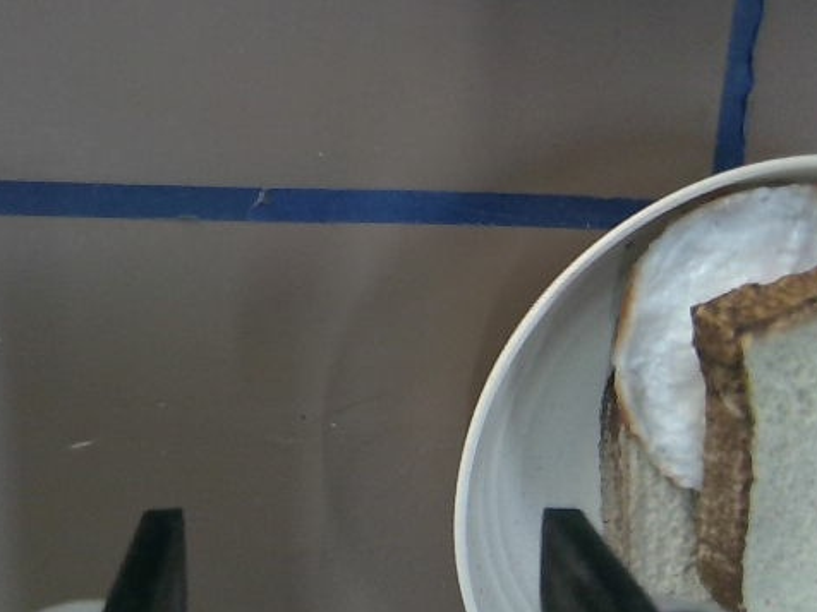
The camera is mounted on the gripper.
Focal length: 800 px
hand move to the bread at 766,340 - 10 centimetres right, 4 centimetres up, 3 centimetres forward.
